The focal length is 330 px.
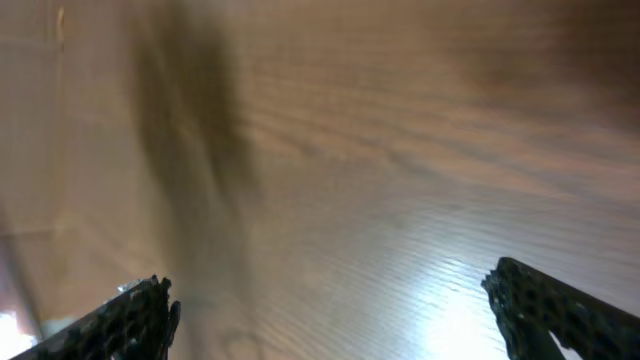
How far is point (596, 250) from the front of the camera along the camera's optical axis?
16.2cm

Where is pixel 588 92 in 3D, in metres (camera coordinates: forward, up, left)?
(0.162, 0.043, -0.137)

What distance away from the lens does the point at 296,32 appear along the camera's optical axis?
0.276 m

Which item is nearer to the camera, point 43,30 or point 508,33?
point 508,33

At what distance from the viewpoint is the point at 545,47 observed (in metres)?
0.172

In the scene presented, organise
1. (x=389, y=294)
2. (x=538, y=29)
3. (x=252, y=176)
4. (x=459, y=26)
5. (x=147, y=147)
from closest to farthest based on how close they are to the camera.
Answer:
(x=538, y=29), (x=459, y=26), (x=389, y=294), (x=252, y=176), (x=147, y=147)

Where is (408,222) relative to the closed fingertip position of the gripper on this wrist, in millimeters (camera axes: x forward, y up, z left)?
(127, 5, -63)

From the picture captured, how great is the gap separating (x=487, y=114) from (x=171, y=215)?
36.8cm

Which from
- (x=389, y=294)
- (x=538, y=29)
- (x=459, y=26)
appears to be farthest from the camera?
(x=389, y=294)

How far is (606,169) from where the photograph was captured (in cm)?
15.9

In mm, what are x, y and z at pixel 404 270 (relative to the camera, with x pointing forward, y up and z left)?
(224, -64, -61)

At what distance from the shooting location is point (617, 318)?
6.1 centimetres

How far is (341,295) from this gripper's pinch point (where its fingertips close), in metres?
0.173

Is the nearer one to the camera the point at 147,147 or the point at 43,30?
the point at 147,147

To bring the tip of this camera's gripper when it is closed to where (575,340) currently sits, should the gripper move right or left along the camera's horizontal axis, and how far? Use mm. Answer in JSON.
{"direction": "right", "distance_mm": 51}

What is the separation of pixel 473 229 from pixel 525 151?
2.11 inches

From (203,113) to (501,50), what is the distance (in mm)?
291

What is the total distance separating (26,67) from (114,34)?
0.290 m

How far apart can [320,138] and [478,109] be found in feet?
0.387

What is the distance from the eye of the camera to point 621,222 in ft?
0.514

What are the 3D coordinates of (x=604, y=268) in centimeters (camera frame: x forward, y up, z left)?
(16.1, -4.5, -14.4)

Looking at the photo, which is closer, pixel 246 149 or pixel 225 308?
pixel 246 149

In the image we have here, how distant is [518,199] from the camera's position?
18.2 centimetres

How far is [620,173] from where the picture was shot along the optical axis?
156 mm

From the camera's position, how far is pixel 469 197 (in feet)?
0.649

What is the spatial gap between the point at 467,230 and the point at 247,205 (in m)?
0.202

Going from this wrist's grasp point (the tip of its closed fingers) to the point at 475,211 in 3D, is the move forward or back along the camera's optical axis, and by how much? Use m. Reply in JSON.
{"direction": "forward", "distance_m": 0.101}
